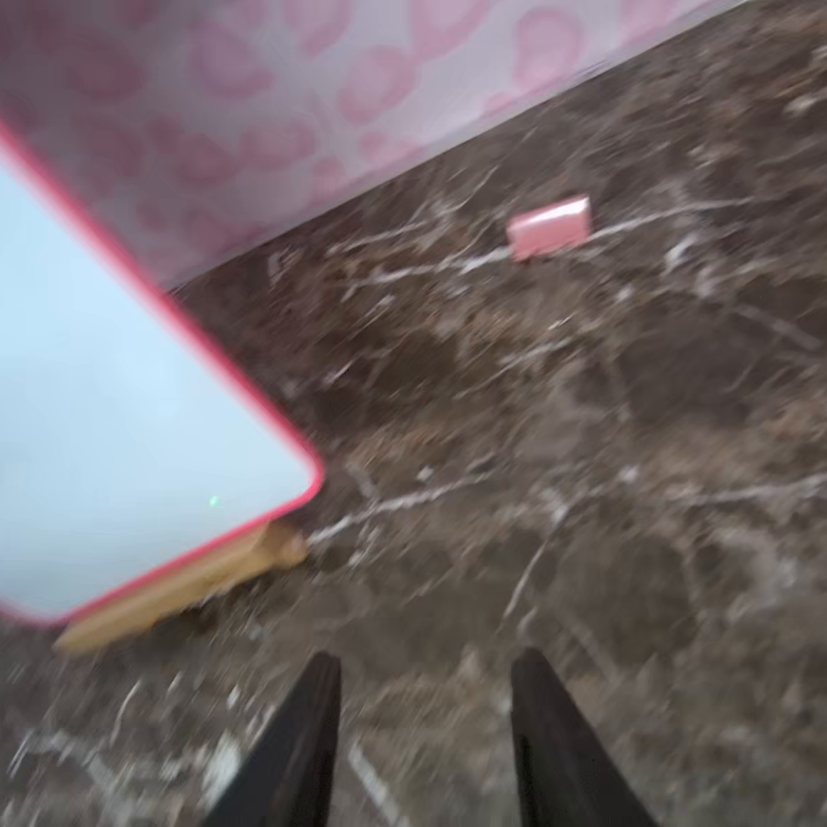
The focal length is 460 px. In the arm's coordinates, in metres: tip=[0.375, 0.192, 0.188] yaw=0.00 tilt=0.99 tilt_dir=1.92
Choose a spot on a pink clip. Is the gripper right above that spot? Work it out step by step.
Pink clip: at (554, 228)
Spot straight below the gripper: (578, 662)
Error right in the image: about 0.022 m (as if seen from straight overhead; perspective puts the point's pixel left of the landing spot)
Error up in the image: about 0.243 m
Image right, in the arm's axes = (cos(yaw), sin(yaw)) = (cos(0.00), sin(0.00)) = (1.000, 0.000)
Image up, in the arm's axes = (-sin(yaw), cos(yaw)) = (0.000, 1.000)
Move = error right * image right + error up * image up = 0.022 * (1.000, 0.000) + 0.243 * (0.000, 1.000) = (0.022, 0.243) m
New position = tip + move = (0.375, 0.192) + (0.022, 0.243) = (0.397, 0.435) m
Length of the move = sqrt(0.022^2 + 0.243^2) = 0.244 m
Lined up (within 0.02 m)? 0.244 >= 0.02, so no
